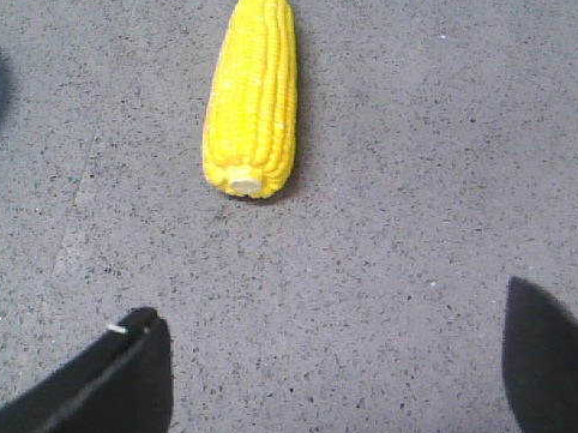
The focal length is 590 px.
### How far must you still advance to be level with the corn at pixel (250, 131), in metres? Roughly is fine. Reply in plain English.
To be level with the corn at pixel (250, 131), the gripper must still advance 0.21 metres.

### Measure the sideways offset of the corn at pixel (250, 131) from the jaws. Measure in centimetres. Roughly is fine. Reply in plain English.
Compared with the fingertips, the corn at pixel (250, 131) sits off to the side by 5 centimetres to the left.

